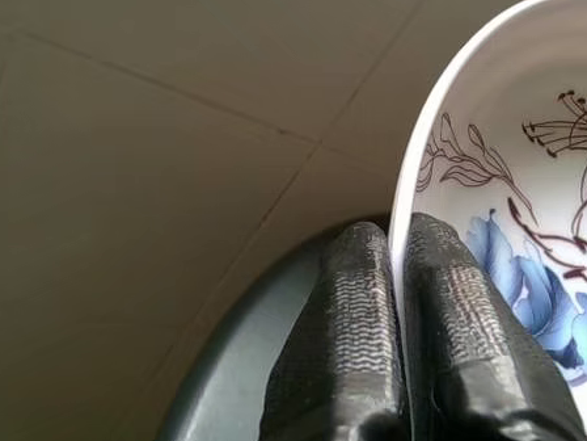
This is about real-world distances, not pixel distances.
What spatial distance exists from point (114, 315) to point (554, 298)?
44.9 centimetres

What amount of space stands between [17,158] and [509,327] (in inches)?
14.48

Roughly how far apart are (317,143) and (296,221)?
0.273 ft

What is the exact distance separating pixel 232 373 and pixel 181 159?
0.197 metres

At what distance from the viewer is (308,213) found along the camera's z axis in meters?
0.446

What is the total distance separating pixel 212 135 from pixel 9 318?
0.265 metres

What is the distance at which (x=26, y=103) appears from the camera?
33.2 centimetres

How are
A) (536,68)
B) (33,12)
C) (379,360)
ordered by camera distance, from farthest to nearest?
(33,12)
(536,68)
(379,360)

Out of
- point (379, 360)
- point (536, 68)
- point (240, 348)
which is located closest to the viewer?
point (379, 360)

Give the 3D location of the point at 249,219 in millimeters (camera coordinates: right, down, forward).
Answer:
(-35, -1, 442)

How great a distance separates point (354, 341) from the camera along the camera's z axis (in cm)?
6.3

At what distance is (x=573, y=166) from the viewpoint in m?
0.150

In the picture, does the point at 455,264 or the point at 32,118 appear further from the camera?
the point at 32,118

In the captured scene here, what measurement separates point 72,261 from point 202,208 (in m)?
0.117

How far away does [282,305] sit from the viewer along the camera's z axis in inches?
10.54

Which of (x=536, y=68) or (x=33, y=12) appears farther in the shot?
(x=33, y=12)

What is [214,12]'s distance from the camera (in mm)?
305

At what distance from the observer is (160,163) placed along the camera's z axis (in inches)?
15.13

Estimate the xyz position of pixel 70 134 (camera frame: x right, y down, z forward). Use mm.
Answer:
(-143, -56, 355)

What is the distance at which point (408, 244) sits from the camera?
3.34 inches

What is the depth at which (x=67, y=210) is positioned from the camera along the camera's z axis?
40.5 cm

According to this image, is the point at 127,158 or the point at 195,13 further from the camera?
the point at 127,158

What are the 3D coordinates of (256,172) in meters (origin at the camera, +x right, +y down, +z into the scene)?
(-0.027, -0.036, 0.405)
